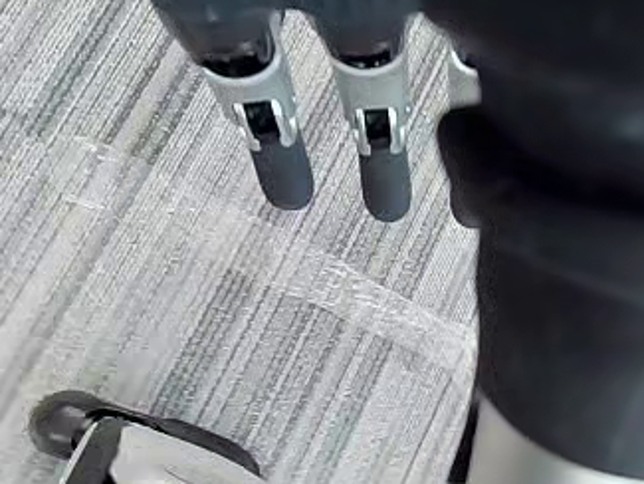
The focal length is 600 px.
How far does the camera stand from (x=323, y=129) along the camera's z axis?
0.643 m

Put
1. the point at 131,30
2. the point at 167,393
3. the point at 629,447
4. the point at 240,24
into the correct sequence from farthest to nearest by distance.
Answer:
the point at 131,30 > the point at 167,393 > the point at 240,24 > the point at 629,447

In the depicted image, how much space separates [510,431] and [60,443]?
55.0 cm

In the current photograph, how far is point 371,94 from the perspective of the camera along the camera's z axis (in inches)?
5.74

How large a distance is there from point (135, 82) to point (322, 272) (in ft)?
0.785

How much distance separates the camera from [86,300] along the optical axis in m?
0.581

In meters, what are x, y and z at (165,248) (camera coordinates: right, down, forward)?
(-0.138, 0.009, 0.598)

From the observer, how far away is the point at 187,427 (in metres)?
0.557

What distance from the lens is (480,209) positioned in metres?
0.060

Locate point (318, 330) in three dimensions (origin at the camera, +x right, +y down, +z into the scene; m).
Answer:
(-0.003, 0.087, 0.599)

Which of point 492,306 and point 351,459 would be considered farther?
point 351,459

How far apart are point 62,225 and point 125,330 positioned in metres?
0.105

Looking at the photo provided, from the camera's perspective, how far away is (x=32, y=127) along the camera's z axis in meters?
0.609

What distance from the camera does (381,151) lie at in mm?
179

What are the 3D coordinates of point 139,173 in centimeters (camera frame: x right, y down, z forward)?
(-15.9, -5.9, 61.1)

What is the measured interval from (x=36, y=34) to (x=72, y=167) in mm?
121

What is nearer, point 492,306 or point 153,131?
point 492,306

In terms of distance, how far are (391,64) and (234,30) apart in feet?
0.123

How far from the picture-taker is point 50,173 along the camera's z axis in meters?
0.602

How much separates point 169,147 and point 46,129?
0.098m

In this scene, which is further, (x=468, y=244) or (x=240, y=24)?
(x=468, y=244)

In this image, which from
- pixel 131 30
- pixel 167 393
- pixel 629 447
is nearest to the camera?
pixel 629 447

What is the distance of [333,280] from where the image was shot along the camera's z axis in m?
0.612
